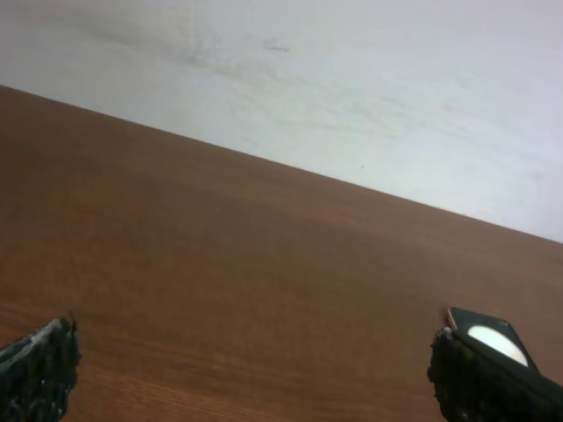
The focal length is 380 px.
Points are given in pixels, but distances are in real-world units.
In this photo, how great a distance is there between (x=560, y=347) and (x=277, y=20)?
525 mm

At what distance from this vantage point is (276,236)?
452 mm

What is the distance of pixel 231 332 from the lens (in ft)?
1.03

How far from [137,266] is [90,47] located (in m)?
0.39

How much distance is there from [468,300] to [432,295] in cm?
5.0

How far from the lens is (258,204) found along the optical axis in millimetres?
502

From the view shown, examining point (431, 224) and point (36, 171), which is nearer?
point (36, 171)

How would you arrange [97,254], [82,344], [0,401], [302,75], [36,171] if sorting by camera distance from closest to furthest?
1. [0,401]
2. [82,344]
3. [97,254]
4. [36,171]
5. [302,75]

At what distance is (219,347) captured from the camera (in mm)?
298

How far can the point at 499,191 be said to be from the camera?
0.63 meters

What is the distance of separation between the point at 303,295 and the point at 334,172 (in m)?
0.30

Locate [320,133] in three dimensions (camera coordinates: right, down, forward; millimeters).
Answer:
(61, -122, 601)

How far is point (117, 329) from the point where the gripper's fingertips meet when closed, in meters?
0.23

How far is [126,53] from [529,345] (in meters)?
0.64

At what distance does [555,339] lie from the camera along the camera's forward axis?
0.44m

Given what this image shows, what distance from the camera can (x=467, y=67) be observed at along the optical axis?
54.1cm

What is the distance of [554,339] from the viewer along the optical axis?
0.44 metres

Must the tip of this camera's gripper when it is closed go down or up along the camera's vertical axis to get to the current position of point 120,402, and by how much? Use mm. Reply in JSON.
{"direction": "down", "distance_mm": 90}

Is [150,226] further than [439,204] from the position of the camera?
No

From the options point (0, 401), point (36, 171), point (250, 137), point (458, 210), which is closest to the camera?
point (0, 401)

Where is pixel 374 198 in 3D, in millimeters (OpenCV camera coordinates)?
(148, -20, 618)

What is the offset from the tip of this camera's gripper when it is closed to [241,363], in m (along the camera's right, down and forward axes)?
(-0.026, 0.083, 0.195)

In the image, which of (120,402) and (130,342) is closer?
(120,402)

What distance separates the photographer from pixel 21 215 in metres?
0.36

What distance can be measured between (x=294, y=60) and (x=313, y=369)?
16.63 inches

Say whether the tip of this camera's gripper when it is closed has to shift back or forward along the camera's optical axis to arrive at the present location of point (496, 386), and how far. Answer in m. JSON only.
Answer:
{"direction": "back", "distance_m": 0.018}

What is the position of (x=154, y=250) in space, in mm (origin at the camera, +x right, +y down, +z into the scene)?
(-126, 39, 370)
